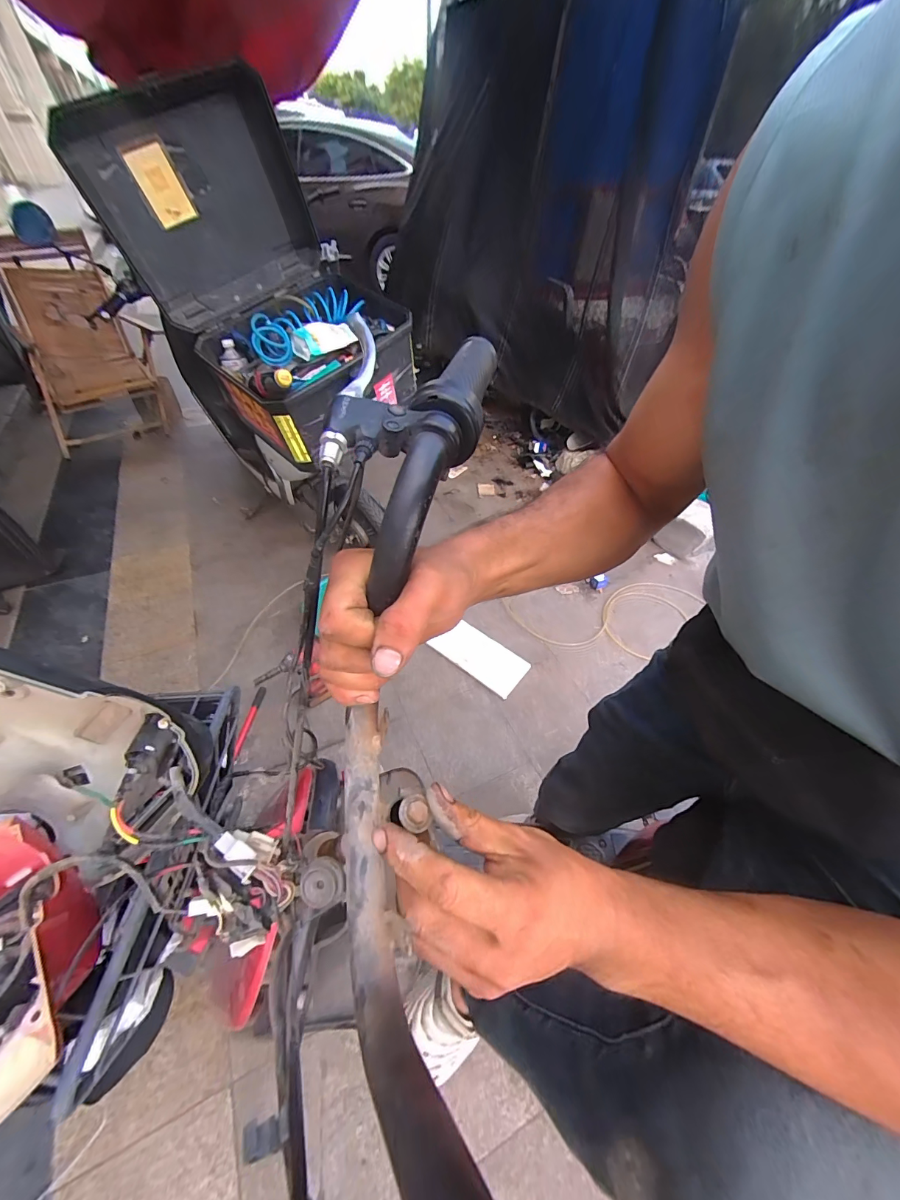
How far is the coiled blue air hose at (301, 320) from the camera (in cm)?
102.7
